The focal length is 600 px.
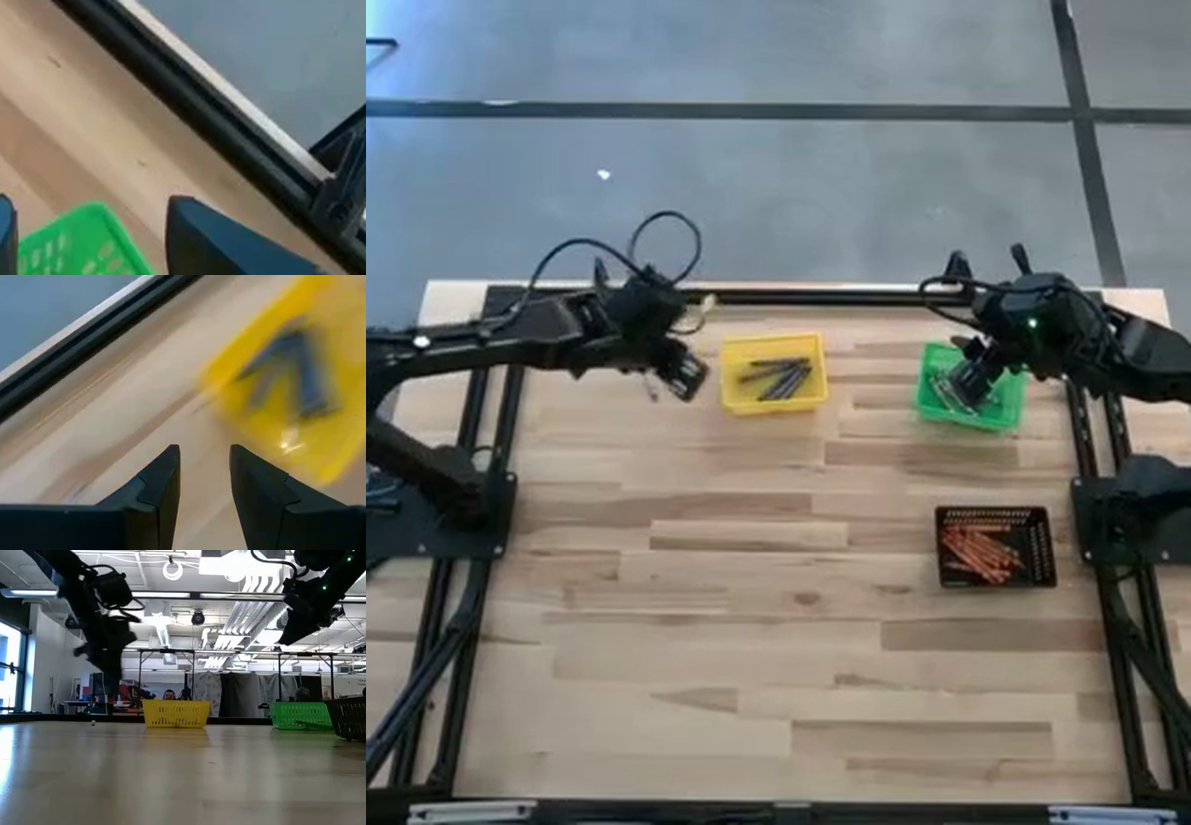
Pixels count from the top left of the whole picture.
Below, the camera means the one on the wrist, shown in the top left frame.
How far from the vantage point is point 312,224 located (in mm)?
350

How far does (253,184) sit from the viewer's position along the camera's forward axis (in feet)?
1.17

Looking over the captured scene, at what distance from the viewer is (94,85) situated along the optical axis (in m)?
0.35

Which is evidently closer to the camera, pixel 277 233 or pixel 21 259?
pixel 21 259

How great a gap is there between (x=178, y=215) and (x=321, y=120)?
1466 millimetres

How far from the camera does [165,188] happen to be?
33.8 cm

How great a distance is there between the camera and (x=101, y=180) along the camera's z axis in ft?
1.07

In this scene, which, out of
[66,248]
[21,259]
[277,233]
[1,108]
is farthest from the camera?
[277,233]

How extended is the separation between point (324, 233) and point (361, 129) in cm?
6.4

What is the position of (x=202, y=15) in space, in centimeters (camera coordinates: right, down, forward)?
(4.3, -31.2, 156.5)

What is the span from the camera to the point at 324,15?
1.70 metres

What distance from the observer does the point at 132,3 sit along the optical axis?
37.6 centimetres

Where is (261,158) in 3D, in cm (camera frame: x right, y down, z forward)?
(4.1, 1.2, 35.0)

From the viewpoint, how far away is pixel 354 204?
331mm

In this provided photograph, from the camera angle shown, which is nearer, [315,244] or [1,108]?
[1,108]

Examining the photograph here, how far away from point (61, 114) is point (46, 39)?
5.3 cm

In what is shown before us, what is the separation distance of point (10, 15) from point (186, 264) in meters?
0.29

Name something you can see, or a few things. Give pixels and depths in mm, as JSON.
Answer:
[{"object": "green bin", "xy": [116, 270], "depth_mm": 268}]
